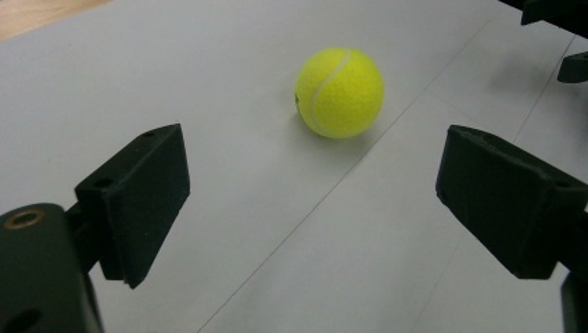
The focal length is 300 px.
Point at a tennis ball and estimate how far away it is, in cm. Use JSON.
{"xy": [340, 82], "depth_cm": 19.9}
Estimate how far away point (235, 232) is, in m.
0.194
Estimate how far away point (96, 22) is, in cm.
28.7
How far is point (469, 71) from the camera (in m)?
0.325
